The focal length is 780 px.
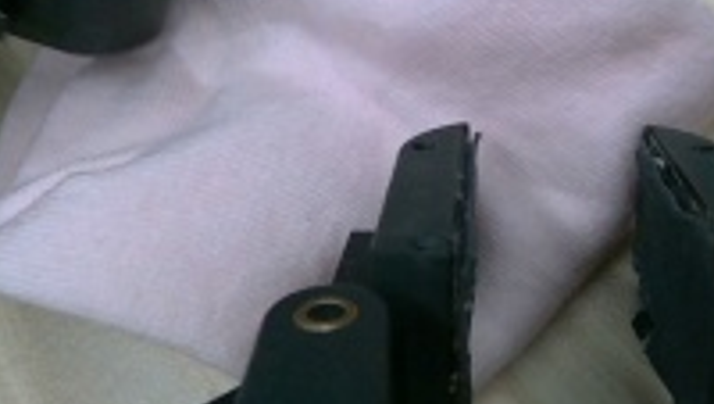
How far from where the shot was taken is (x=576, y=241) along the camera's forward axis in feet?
0.301

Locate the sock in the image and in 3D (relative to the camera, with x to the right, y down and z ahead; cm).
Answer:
(448, 1), at (1.1, -2.5, 9.3)

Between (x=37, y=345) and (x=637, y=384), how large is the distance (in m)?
0.093

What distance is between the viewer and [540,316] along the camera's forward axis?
0.098 meters

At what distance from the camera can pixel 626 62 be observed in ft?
0.289

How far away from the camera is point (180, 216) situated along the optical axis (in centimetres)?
9.6

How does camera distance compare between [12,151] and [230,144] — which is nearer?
[230,144]

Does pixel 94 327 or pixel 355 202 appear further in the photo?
pixel 94 327

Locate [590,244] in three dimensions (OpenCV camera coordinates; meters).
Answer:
(0.028, 0.005, 0.092)

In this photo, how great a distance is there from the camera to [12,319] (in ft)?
0.451

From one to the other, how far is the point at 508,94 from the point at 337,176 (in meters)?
0.024

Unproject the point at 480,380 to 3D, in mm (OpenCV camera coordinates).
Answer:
(17, 24, 104)

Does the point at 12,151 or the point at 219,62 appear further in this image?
the point at 12,151

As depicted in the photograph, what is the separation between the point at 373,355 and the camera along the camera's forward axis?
6.1 cm

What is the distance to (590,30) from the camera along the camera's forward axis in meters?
0.087

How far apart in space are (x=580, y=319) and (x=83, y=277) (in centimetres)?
6.2

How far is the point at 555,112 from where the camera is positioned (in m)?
0.091

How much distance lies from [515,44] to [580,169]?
0.056ft
